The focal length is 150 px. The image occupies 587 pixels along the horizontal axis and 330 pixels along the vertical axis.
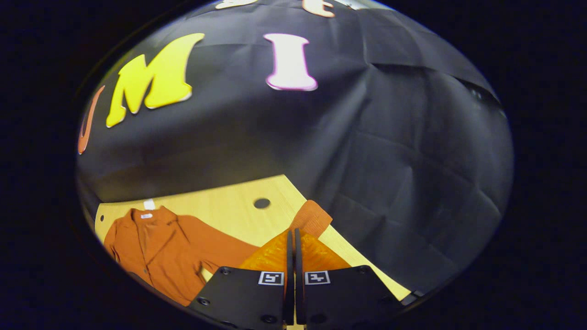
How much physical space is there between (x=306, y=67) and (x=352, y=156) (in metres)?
0.48

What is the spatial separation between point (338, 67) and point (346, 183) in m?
0.61

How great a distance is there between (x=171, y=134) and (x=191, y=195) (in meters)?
0.27

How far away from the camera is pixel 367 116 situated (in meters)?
0.55

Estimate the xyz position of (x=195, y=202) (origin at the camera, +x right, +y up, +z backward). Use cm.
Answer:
(-34.1, -13.1, -40.8)

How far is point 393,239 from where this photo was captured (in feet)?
1.61

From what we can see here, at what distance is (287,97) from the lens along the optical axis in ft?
1.39

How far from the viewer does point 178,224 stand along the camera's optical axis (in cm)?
27.6

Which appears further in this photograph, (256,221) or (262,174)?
(262,174)

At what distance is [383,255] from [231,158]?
87.7 centimetres

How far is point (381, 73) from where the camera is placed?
41.1cm

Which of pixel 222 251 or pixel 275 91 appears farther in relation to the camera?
pixel 275 91

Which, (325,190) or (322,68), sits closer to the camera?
(322,68)

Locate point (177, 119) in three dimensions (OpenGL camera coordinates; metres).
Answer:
(-0.333, 0.160, -0.292)

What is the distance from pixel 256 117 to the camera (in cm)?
41.5

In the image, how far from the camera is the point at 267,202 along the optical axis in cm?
44.8

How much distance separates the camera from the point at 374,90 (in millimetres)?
476
